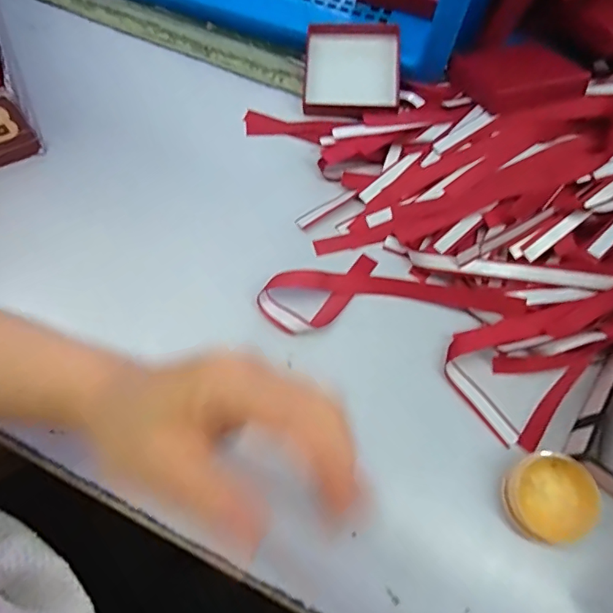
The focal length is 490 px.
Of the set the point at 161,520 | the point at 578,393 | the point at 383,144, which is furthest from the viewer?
the point at 383,144

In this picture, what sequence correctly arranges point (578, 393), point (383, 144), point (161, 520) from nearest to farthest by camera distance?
point (161, 520)
point (578, 393)
point (383, 144)

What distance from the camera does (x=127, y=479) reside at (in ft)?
1.115

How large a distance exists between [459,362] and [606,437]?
10.5cm

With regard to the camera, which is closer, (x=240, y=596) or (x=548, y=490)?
(x=548, y=490)

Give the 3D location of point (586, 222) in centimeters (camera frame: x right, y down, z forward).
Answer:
(22.4, -6.9, 39.5)

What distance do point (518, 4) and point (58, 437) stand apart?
1.745 feet

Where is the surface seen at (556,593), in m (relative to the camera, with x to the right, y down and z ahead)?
(0.159, 0.182, 0.332)

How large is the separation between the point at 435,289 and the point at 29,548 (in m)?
0.346

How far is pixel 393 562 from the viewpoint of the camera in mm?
334

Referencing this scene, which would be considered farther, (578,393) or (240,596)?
(240,596)

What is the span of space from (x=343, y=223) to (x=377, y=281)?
0.062 metres

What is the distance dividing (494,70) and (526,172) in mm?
122

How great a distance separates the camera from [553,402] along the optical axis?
0.358 m

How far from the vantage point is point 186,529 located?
0.330 meters

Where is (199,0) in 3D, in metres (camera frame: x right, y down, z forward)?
(-0.122, -0.347, 0.525)

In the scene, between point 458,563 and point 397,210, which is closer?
point 458,563

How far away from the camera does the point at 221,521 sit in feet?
1.073

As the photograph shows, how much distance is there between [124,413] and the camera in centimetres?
19.7

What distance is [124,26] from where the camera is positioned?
0.511 metres

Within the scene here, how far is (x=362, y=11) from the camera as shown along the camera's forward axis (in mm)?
512

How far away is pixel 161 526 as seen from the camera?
0.335 meters

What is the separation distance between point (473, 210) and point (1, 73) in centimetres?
40.5
